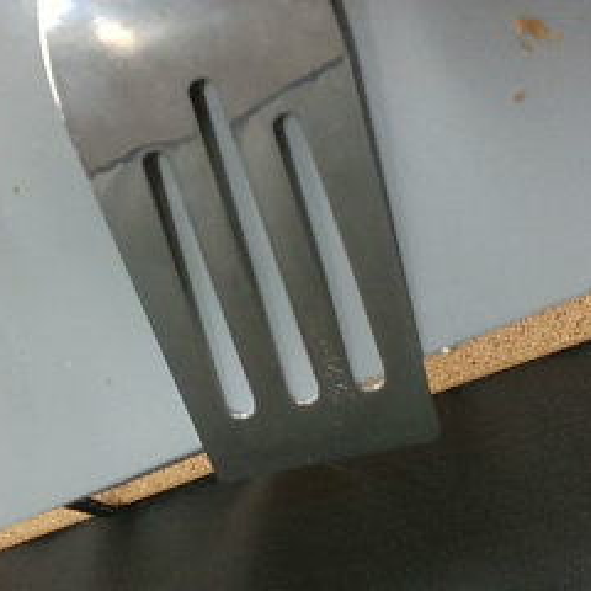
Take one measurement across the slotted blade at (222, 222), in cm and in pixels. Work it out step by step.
True size ≈ 4.1 cm
Opposite edges: (122, 249), (379, 182)
Size in the image = sqrt((379 - 122)^2 + (249 - 182)^2) = 266 px
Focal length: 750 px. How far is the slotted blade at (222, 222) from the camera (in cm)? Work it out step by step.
Depth = focal length * true size / size in the image = 750 * 4.1 / 266 = 11.6 cm
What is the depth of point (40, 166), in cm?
11.8
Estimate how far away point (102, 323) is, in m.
0.128
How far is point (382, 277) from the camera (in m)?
0.119
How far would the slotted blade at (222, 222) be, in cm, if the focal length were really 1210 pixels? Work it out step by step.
Depth = focal length * true size / size in the image = 1210 * 4.1 / 266 = 18.7 cm
